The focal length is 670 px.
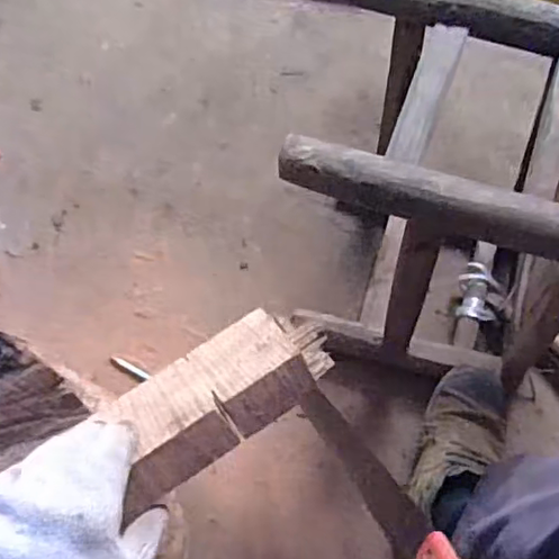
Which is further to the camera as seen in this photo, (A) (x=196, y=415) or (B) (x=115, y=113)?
(B) (x=115, y=113)

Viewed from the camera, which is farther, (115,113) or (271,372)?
(115,113)

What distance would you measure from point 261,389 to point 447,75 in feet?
1.147

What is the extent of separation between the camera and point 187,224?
99.7 centimetres

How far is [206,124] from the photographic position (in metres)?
1.069

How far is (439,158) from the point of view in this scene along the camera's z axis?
1079 mm

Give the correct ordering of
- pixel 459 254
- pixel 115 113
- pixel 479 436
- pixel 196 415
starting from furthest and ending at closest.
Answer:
pixel 115 113 → pixel 459 254 → pixel 479 436 → pixel 196 415

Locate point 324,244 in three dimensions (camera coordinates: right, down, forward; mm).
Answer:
(65, -49, 971)

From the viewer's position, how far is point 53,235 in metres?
0.984

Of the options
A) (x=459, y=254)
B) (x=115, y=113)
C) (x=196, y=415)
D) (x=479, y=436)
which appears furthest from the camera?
(x=115, y=113)

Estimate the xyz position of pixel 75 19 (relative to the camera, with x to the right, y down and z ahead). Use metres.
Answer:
(-0.322, -0.411, 1.152)

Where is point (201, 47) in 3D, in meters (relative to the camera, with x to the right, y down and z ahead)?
(-0.122, -0.369, 1.136)

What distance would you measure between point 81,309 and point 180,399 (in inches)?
18.81

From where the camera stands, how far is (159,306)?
3.047 feet

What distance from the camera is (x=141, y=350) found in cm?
90.0

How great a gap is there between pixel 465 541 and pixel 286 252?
0.486 meters

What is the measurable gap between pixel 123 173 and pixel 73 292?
198 mm

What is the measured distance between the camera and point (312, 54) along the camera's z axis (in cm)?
111.9

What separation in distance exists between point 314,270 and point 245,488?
0.313m

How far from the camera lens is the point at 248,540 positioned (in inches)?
32.13

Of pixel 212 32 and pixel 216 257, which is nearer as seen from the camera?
pixel 216 257

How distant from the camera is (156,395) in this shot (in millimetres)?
525

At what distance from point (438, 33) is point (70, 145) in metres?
0.602
